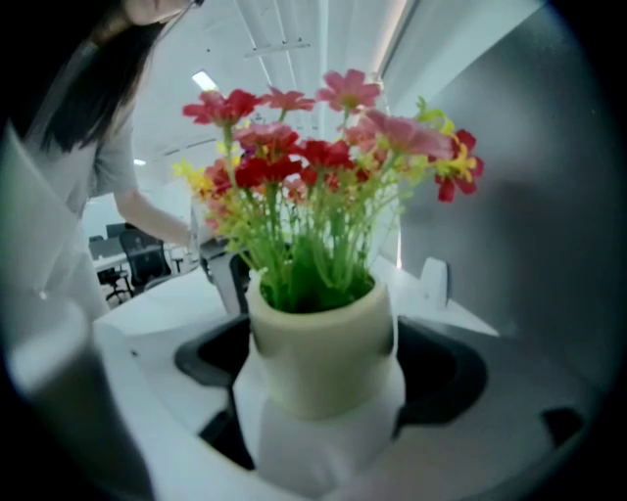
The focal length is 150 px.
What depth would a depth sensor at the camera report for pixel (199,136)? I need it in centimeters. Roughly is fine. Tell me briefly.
From the viewpoint of this photo, pixel (199,136) is 293cm away.
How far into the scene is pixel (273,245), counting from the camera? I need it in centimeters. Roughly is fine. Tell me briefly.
The camera is separated from pixel (273,245) by 9cm.
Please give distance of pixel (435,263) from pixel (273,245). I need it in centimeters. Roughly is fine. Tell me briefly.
A string stretched from pixel (435,263) to pixel (273,245) would measure 18cm.
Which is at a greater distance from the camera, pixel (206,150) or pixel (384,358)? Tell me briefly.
Given pixel (206,150) and pixel (384,358), the farther one from the lens is pixel (206,150).
